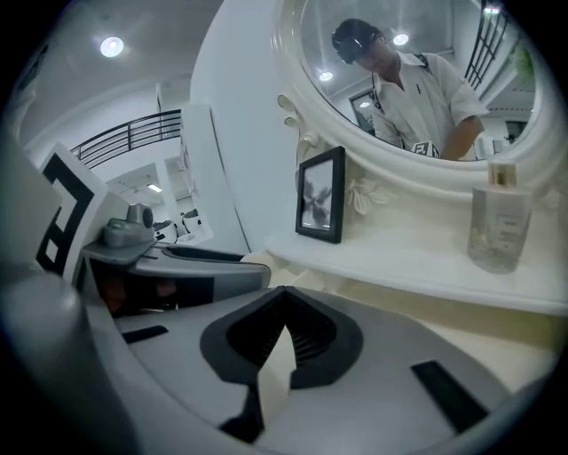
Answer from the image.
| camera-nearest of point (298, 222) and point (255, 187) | point (298, 222) |
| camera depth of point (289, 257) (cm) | 21.7 |
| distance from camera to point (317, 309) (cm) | 6.9 |
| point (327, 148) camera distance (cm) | 23.2 |
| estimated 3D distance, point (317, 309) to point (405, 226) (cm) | 20.5 |
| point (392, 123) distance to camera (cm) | 15.7 |
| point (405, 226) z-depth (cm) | 17.2 |
